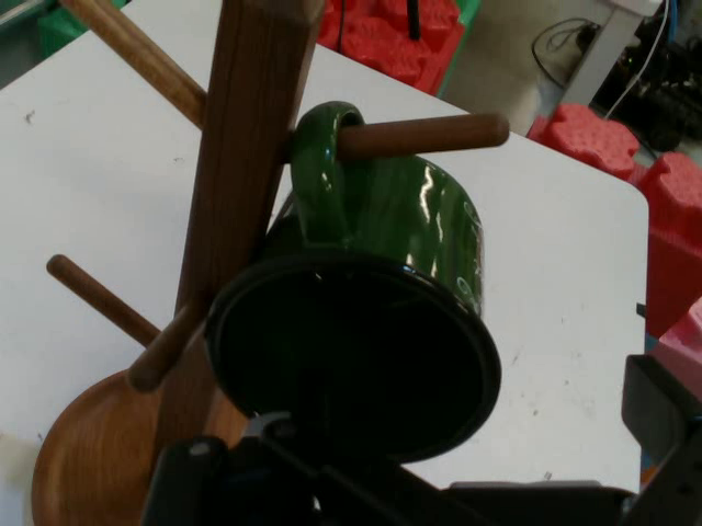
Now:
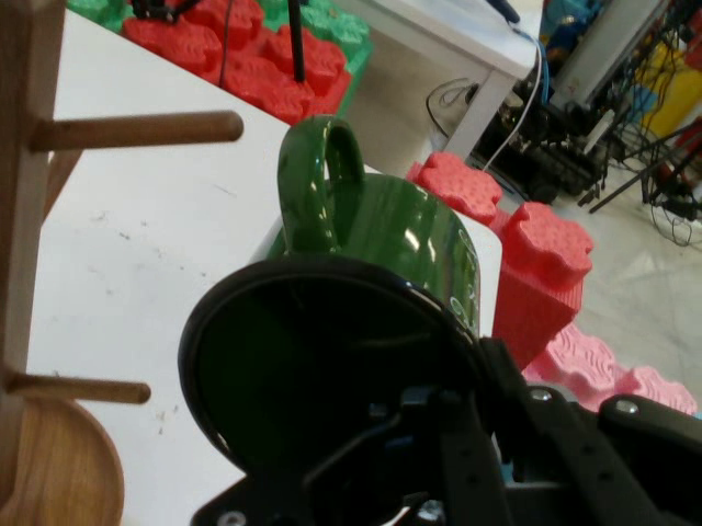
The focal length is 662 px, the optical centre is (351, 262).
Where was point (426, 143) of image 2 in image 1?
[533, 92]
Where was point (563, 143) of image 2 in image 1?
[686, 83]
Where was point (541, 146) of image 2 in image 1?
[662, 88]
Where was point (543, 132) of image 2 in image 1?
[664, 72]
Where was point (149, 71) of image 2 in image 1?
hidden
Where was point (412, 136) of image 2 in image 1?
[519, 85]
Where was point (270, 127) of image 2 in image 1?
[393, 91]
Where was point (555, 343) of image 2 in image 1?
[697, 305]
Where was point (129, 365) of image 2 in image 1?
hidden
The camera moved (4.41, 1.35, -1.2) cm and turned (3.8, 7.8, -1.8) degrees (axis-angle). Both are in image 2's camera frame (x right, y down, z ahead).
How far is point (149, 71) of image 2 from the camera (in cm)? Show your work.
Match in image 1: hidden, so can't triangulate
Depth by eye ≈ 75.9 cm
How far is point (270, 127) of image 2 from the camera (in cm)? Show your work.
Match in image 1: (393, 91)
Lens distortion: small
Corrected for the turn = (393, 91) rotated by (-3.8, -7.8, 1.8) degrees = (307, 137)
Disparity in x = 307 - 270 = 37 px
Pixels from centre = 307 - 351 = -44 px
Depth = (focal length × move right - pixels from centre × move ahead) / disparity = (662 × 4.41 - (-44) × (-1.2)) / 37 = (2919.42 - 52.8) / 37 = 2866.62 / 37 = 77.5 cm
